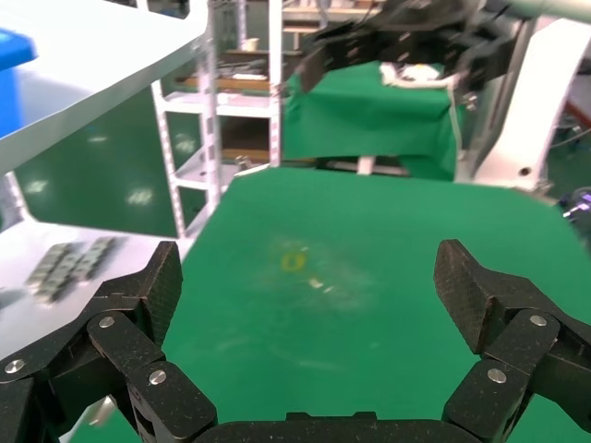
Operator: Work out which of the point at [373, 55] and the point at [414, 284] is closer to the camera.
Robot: the point at [373, 55]
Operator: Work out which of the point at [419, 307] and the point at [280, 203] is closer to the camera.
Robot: the point at [419, 307]
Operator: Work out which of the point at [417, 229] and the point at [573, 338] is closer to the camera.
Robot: the point at [573, 338]
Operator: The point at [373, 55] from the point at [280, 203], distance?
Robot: approximately 0.391 m
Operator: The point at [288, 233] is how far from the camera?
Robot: approximately 0.633 m
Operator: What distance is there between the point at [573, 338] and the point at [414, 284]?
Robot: approximately 0.462 m
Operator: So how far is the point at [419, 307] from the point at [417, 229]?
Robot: approximately 0.172 m
